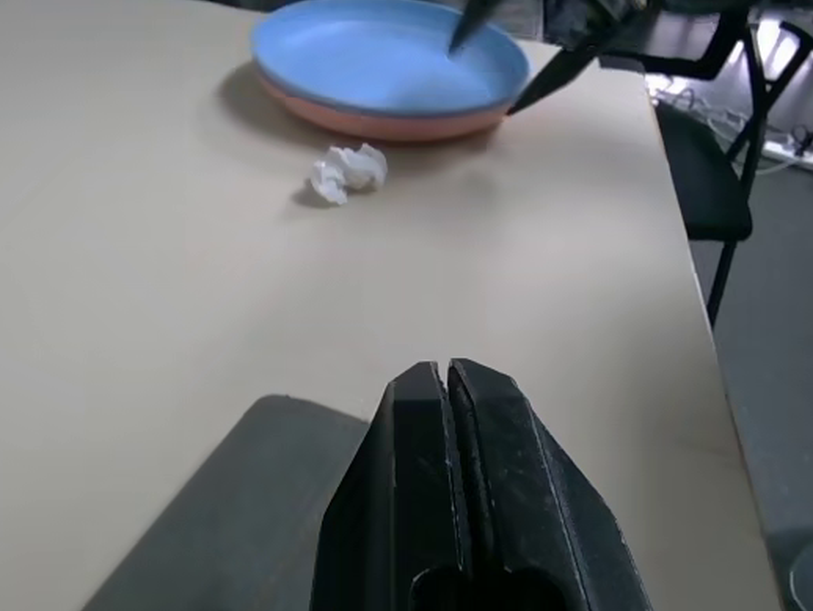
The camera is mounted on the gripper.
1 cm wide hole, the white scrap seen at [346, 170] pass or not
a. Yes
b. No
b
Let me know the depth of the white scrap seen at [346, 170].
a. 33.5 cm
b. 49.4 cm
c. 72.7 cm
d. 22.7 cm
a
